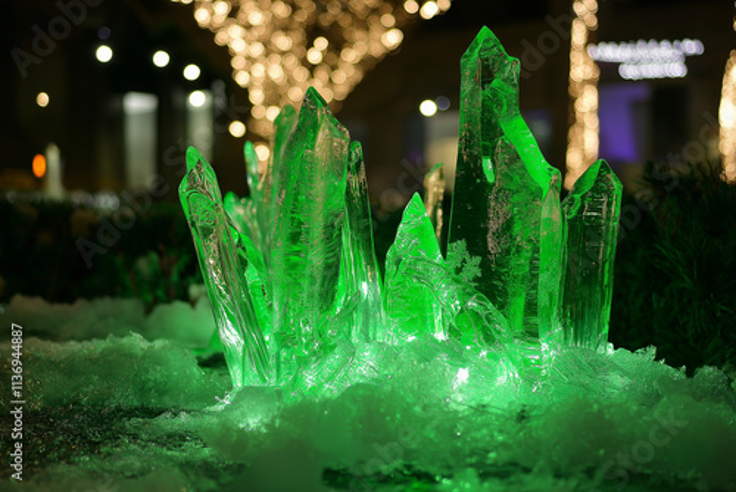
Find the true width of the pointed ice shard at column 505, row 193. In meters, please.
About 0.20 metres.
Estimate the actual length of the pointed ice shard at column 505, row 193. In meters, please.
About 0.57 metres.
Let me know the depth of the pointed ice shard at column 505, row 193. In meters, please.
About 2.05 metres.
